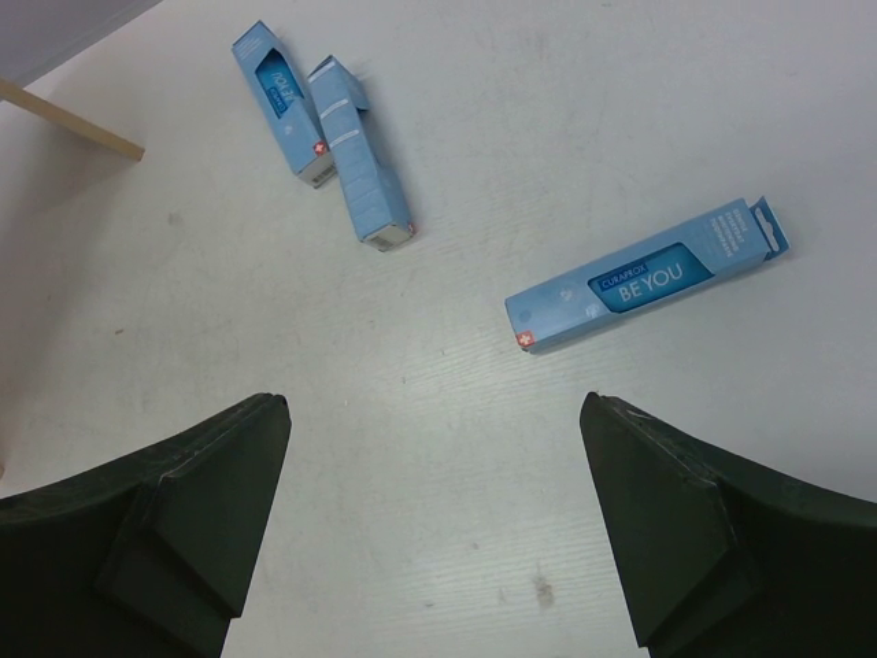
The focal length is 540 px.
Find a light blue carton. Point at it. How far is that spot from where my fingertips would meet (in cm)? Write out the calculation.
Where the fingertips would meet: at (424, 395), depth: about 14.9 cm
Light blue carton: at (710, 247), depth: about 32.0 cm
Forward = object depth - fingertip depth = 32.0 - 14.9 = 17.1 cm
Right of the fingertips: about 16.7 cm
Down from the fingertips: about -6.6 cm
Total distance = sqrt(forward^2 + right^2 + down^2) = sqrt(17.1^2 + 16.7^2 + (-6.6)^2) = 24.8 cm
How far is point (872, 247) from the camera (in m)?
0.318
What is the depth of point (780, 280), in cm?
33.4
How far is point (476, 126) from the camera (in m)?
0.426
